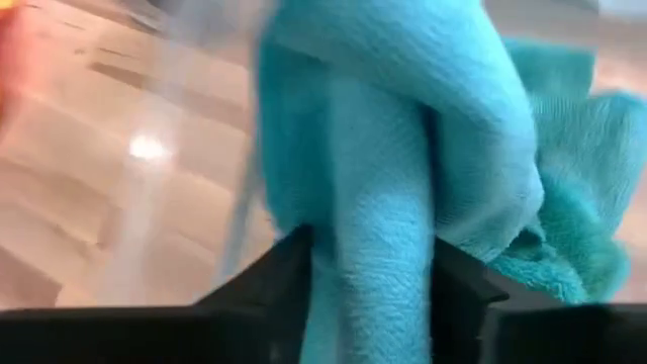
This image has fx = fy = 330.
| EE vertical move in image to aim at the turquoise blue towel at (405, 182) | Up |
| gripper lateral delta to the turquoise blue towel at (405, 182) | 0.8cm right |
